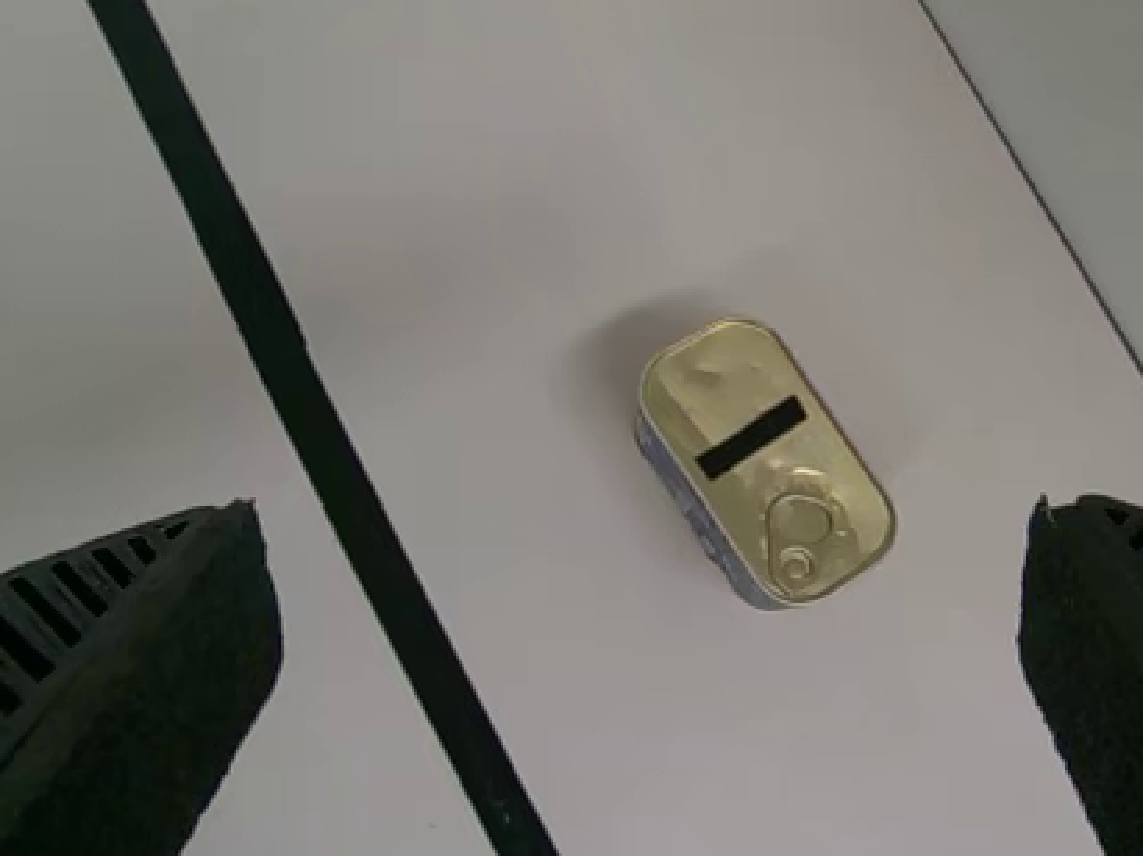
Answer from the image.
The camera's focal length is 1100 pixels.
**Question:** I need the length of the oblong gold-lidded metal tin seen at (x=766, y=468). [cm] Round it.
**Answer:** 10 centimeters

